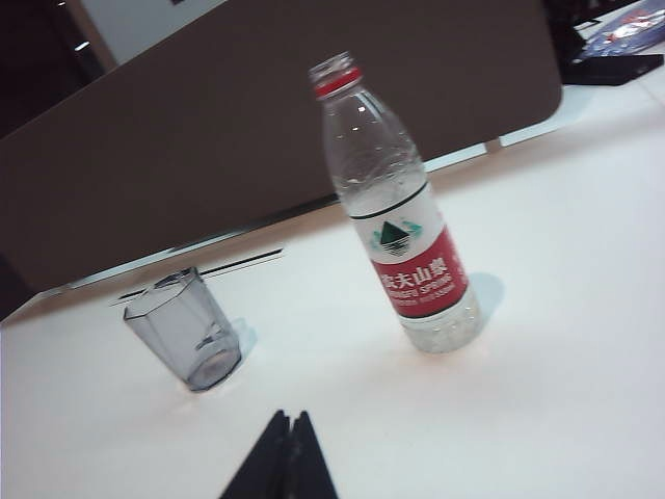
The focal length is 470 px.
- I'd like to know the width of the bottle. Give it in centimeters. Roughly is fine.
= 6
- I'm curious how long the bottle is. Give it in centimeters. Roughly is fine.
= 23
